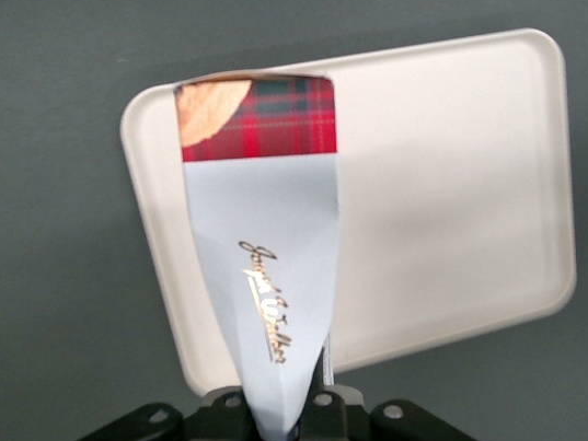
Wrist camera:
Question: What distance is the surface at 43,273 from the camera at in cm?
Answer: 34.6 centimetres

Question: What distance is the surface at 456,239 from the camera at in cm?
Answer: 38.4 centimetres

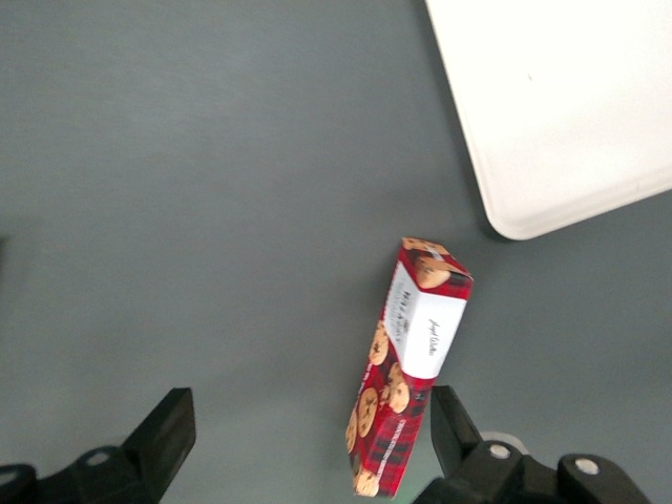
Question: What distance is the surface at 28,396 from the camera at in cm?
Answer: 43.8 centimetres

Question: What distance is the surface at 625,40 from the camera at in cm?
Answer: 33.6 centimetres

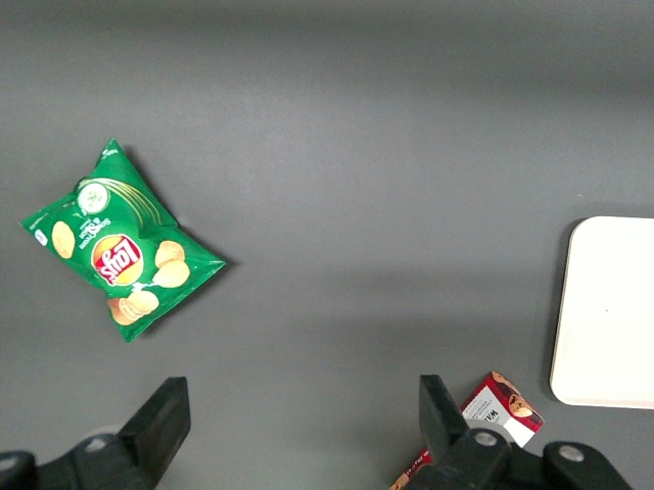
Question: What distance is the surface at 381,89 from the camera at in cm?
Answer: 49.5 centimetres

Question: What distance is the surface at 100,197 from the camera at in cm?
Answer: 45.9 centimetres

